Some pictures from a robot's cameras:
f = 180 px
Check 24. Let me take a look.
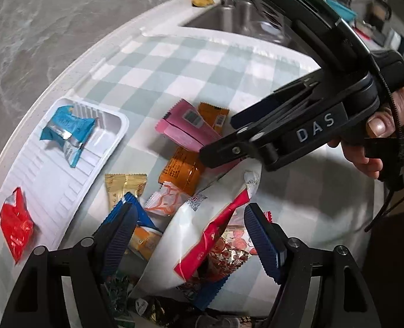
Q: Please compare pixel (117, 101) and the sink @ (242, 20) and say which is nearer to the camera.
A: pixel (117, 101)
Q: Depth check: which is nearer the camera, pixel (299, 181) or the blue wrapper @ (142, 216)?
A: the blue wrapper @ (142, 216)
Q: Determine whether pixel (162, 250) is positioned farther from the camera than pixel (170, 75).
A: no
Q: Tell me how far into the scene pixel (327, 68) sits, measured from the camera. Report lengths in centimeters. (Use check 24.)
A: 8 cm
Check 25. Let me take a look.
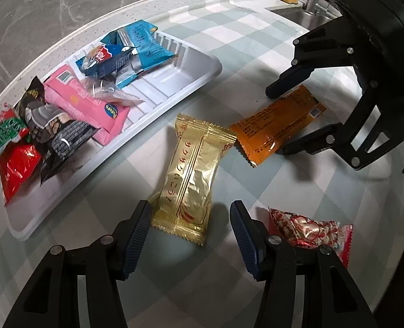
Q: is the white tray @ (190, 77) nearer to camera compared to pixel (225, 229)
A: no
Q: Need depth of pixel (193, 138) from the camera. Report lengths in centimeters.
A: 13 cm
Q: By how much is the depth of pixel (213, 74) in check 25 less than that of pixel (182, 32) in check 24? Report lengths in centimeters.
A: 23 cm
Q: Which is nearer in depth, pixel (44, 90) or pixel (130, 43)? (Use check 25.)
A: pixel (44, 90)
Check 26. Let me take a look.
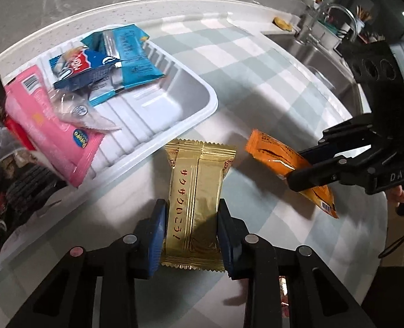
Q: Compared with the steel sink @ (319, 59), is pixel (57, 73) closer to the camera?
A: yes
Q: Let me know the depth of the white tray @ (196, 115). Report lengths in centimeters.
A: 14 cm
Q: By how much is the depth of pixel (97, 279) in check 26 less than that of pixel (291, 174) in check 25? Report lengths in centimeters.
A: 6 cm
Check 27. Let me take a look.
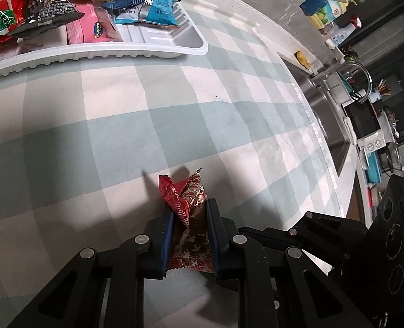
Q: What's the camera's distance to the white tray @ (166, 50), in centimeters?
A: 14 cm
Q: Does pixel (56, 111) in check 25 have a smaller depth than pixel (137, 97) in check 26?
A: yes
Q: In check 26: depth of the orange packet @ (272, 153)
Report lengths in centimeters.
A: 14 cm
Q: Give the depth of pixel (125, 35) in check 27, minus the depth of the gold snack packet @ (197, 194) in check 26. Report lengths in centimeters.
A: 4 cm
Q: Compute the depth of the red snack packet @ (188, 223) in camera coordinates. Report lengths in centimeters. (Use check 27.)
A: 10 cm
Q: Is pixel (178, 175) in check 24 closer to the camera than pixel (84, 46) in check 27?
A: no
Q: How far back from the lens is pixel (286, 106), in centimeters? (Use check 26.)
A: 23 cm
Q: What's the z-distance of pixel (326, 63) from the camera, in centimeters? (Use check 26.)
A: 73 cm
